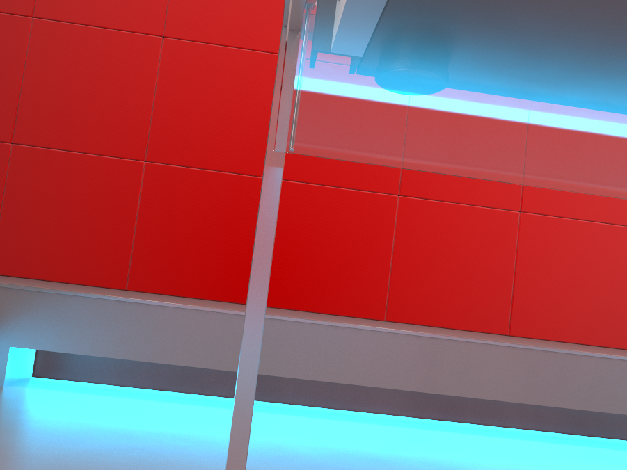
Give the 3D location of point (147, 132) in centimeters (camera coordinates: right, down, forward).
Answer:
(-64, -40, 239)

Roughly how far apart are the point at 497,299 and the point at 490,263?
0.47 feet

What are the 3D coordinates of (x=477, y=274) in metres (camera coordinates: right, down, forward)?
(0.65, 0.16, 2.45)

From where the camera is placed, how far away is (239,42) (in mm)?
2453

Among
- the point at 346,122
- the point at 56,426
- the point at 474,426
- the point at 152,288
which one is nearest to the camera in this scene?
the point at 346,122

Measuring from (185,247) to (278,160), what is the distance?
1.65 meters

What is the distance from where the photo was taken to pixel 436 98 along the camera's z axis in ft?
1.59

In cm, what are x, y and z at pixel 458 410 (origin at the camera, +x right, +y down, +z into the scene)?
(42, 51, 180)

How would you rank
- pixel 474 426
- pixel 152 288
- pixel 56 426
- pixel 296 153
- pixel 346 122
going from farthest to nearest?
pixel 152 288
pixel 474 426
pixel 56 426
pixel 296 153
pixel 346 122

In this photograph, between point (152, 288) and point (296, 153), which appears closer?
point (296, 153)

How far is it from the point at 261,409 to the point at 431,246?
1102 millimetres

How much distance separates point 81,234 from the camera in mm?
2331

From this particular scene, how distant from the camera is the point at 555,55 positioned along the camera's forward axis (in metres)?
0.38

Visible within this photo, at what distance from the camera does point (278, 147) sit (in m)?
0.71

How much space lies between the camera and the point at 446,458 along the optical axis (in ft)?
4.34

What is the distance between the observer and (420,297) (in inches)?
95.5

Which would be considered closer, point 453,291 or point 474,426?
point 474,426

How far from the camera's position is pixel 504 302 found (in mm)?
2454

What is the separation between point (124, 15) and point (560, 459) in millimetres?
2147

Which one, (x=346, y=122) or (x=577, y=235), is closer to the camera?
(x=346, y=122)

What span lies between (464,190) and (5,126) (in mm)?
1795

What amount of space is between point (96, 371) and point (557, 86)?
158 centimetres

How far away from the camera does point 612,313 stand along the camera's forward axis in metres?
2.49
